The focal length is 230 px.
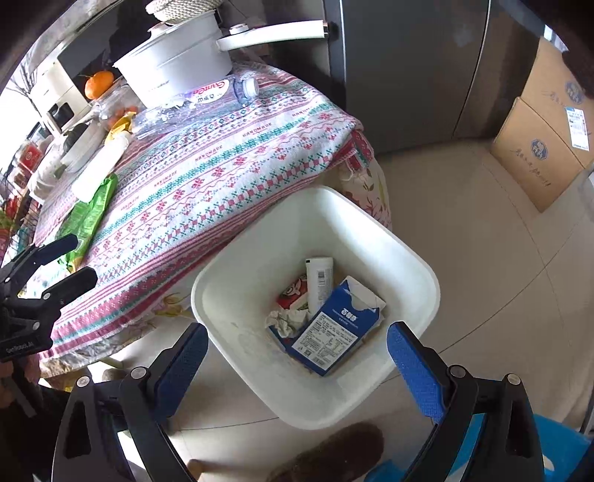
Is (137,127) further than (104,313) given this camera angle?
Yes

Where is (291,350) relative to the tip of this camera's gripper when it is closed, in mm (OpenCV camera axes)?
(-13, 127, 266)

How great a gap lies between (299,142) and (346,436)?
534mm

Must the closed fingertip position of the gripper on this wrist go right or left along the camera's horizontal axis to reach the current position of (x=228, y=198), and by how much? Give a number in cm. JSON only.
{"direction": "left", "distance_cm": 7.3}

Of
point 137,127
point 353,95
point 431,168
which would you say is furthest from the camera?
point 431,168

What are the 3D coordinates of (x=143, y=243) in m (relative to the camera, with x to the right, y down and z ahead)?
(-0.185, -0.021, 0.226)

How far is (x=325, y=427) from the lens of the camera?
0.18m

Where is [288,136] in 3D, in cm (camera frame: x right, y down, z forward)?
(-1.1, -13.9, 22.8)

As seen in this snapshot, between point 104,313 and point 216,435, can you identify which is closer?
point 104,313

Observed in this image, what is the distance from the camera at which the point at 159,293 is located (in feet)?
0.81

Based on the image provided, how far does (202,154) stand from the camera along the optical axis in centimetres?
26.2

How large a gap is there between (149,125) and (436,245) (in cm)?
65.6

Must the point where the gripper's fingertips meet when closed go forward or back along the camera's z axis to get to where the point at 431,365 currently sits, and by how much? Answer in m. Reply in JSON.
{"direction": "back", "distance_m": 0.060}

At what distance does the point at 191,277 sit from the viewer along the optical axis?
10.51 inches

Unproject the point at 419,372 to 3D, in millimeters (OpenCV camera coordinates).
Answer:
(47, 43, 72)

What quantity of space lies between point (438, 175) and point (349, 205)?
0.51 metres

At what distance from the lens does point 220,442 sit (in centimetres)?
39.8

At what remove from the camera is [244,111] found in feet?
0.94

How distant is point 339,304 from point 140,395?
0.34 meters

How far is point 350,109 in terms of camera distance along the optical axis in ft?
1.29

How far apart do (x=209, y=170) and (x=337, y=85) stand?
338mm

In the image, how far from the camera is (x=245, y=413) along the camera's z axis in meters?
0.42

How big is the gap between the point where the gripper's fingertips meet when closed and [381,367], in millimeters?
123

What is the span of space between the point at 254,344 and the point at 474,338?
0.49 m

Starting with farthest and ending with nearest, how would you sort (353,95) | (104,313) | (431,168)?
1. (431,168)
2. (353,95)
3. (104,313)

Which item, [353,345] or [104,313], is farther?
[353,345]

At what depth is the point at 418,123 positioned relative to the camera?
1.535 ft
